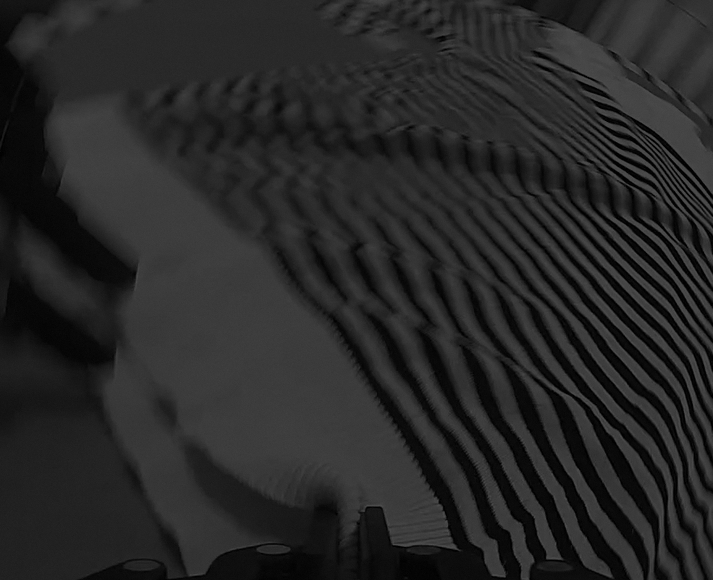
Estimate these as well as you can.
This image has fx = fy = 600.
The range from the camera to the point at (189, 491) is 0.167 m.
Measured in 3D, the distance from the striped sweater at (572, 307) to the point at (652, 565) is 0.125 m.
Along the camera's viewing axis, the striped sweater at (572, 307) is 0.274 m out.
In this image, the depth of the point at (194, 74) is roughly 0.314 m.
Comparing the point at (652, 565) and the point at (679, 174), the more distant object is the point at (679, 174).
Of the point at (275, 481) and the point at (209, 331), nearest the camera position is the point at (275, 481).
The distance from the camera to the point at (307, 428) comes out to 0.191 m.
